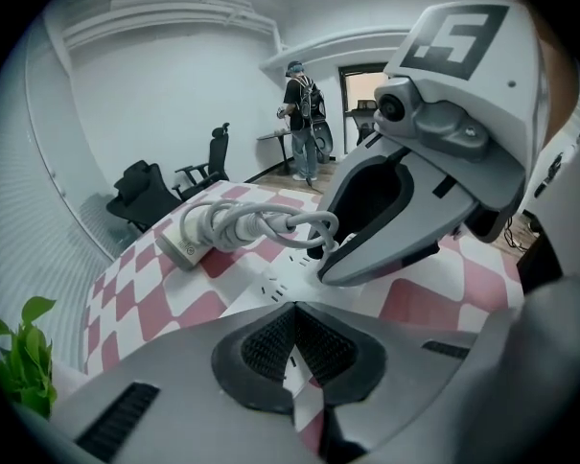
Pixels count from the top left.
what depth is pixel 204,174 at approx. 130.9 cm
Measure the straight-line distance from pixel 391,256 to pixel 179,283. approx. 26.3 cm
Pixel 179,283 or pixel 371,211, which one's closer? pixel 371,211
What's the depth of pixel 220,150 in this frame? approx. 151.5 cm
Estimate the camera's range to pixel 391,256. approx. 8.0 cm
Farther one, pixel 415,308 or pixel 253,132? pixel 253,132
